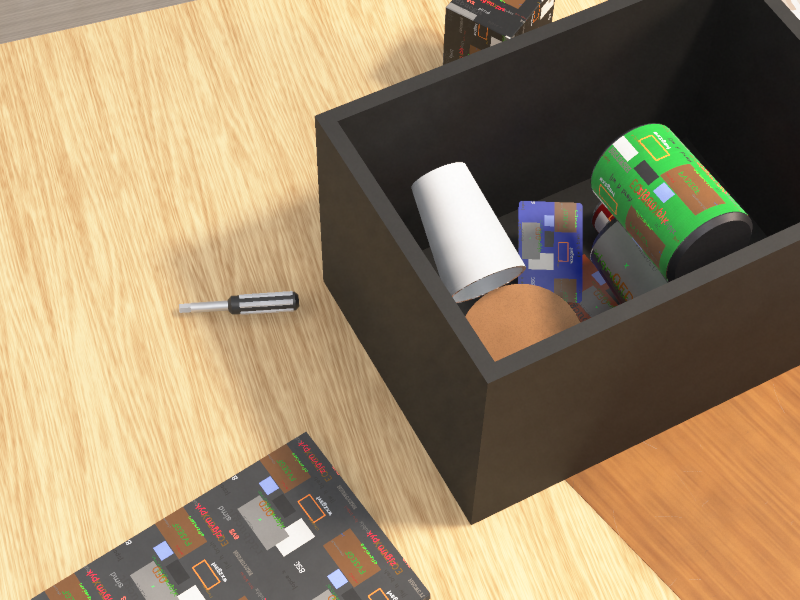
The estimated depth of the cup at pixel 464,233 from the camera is 117cm.
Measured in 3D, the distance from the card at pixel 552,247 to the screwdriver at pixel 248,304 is 26cm.
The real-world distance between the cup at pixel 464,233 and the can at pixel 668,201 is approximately 16cm.
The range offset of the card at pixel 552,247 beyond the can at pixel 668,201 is 19cm.
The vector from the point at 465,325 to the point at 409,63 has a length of 49cm.
